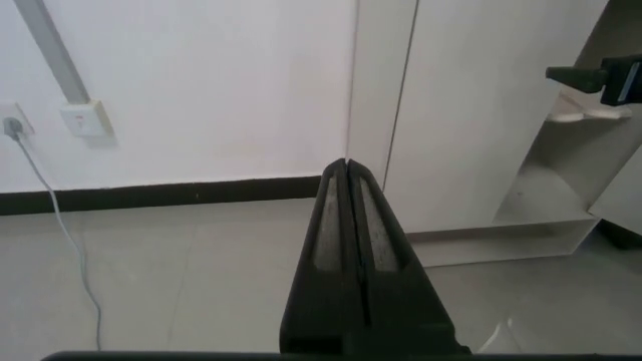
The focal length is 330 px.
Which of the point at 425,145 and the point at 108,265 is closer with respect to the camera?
the point at 425,145

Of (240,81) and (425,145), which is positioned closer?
(425,145)

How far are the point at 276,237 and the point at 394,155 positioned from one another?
37.1 cm

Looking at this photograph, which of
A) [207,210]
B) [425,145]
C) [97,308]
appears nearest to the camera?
[425,145]

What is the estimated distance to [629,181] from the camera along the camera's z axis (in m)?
0.576

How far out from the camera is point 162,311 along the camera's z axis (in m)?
0.618

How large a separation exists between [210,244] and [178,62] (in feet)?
1.240

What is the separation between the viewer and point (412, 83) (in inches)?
15.95

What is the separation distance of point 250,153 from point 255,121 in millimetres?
81

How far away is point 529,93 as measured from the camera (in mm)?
443

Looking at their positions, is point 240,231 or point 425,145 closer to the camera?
point 425,145

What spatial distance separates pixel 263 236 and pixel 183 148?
0.850ft

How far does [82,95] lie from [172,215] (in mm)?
304

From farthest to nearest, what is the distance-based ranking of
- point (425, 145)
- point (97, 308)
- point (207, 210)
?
point (207, 210) → point (97, 308) → point (425, 145)

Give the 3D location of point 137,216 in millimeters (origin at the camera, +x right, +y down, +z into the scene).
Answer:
(-427, 76, 760)

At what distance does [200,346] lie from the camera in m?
0.569

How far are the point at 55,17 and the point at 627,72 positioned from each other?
0.764 m

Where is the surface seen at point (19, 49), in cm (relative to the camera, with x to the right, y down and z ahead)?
(-51.3, -22.9, 55.2)

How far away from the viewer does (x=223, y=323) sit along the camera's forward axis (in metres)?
0.606

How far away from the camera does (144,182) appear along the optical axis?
0.741m

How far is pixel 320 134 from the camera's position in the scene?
0.729m

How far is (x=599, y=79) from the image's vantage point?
281 mm

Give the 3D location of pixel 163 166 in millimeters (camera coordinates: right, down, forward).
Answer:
(-350, -37, 725)
